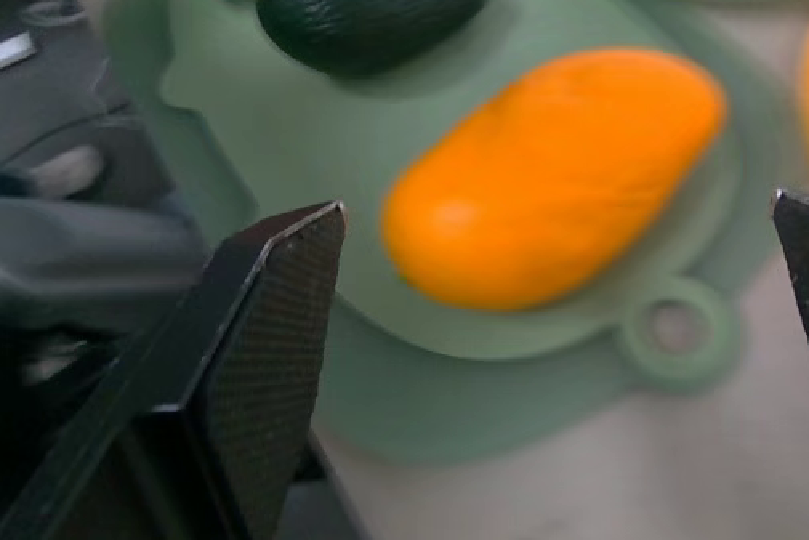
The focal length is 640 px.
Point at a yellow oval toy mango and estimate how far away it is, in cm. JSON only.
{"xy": [561, 169], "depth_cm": 17.3}
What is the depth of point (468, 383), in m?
0.192
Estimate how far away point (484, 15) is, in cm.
27.8
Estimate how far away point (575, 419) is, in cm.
18.5
